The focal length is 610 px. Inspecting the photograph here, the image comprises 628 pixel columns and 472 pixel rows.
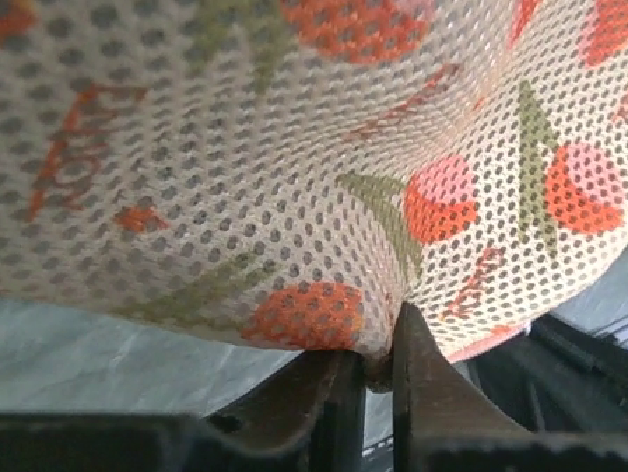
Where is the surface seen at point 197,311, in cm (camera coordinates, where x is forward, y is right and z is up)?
(10.2, -1.8, -1.2)

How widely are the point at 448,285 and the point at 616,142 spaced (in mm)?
56

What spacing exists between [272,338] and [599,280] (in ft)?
1.276

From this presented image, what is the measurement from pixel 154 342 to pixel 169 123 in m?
0.103

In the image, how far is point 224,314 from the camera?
0.337 feet

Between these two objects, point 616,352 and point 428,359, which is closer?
point 428,359

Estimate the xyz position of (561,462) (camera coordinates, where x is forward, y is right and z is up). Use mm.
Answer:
(31, 13, -12)

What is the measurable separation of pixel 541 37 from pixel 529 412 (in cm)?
11.1

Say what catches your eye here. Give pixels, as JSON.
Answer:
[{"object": "bag", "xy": [281, 112]}]

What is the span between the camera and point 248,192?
0.311 ft

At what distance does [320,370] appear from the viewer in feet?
0.320

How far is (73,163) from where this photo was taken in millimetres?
79

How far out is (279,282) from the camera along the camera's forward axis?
0.335 feet

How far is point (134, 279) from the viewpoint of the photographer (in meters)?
0.095

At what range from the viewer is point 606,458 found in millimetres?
31

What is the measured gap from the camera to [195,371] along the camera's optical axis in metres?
0.188

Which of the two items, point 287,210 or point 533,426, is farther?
point 533,426

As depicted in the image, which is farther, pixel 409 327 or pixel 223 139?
pixel 409 327
